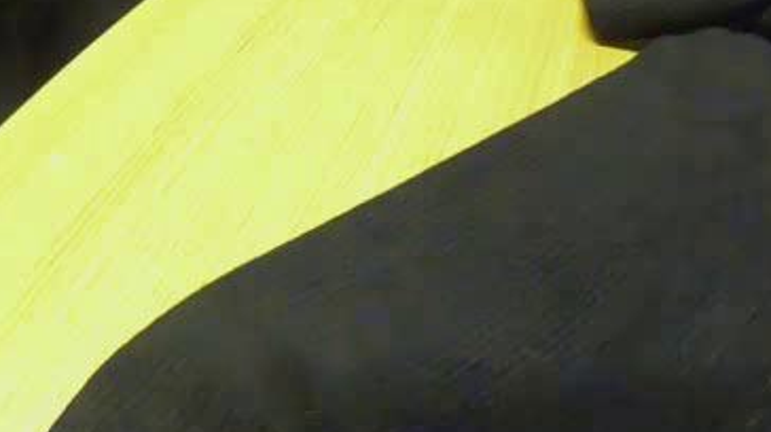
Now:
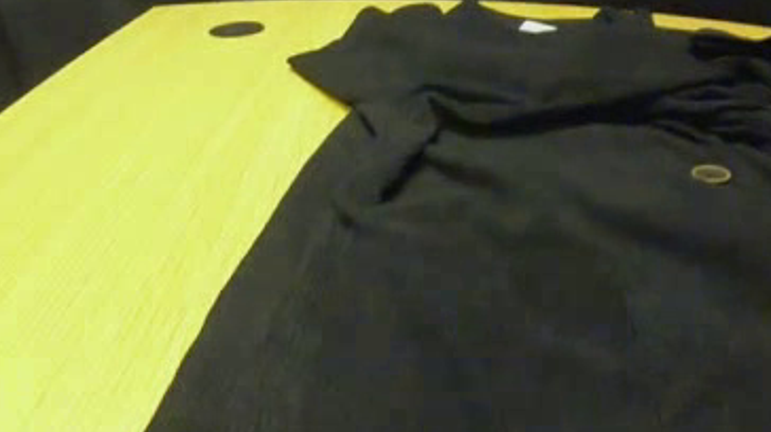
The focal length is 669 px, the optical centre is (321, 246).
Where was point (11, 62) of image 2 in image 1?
out of view
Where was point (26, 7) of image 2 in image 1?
out of view
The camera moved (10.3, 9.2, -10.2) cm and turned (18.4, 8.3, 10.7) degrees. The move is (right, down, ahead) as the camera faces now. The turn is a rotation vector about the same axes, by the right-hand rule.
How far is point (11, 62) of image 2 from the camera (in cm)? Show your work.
In image 1: out of view, so can't triangulate
Depth by eye ≈ 85.9 cm
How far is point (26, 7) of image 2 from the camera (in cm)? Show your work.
In image 1: out of view, so can't triangulate
Depth by eye ≈ 82.0 cm
